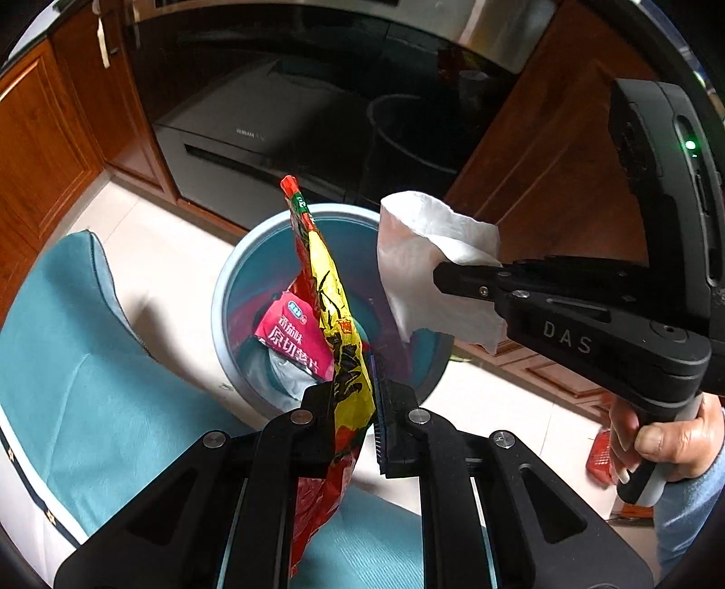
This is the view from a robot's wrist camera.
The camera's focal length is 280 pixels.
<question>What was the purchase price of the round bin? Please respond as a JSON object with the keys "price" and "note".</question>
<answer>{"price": null, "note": "The purchase price cannot be determined from the photo."}</answer>
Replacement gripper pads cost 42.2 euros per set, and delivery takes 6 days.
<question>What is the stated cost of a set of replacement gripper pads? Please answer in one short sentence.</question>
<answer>A set of replacement gripper pads costs 42.2 euros.</answer>
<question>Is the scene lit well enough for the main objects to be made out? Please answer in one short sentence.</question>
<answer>Yes, the scene is lit well enough for the main objects to be seen clearly.</answer>
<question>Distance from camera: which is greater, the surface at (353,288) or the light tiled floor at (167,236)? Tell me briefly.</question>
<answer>It would be the light tiled floor at (167,236).</answer>
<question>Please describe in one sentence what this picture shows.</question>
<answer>The picture shows black grippers, one with a person's hand on its handle, holding a colourful wrapper and a piece of white tissue near a round bin on a tiled floor beside wooden cabinets.</answer>
